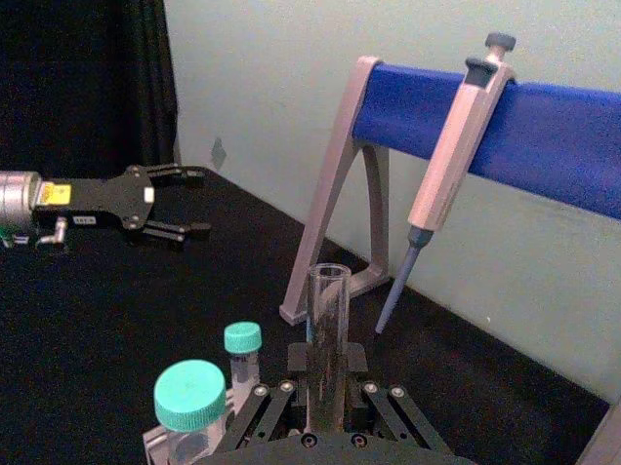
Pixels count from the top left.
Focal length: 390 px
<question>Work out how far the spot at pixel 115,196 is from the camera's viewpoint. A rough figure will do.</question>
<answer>approx. 36 cm</answer>
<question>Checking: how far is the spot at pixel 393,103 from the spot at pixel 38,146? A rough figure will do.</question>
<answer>approx. 84 cm</answer>
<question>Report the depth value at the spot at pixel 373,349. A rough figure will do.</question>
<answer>approx. 40 cm</answer>
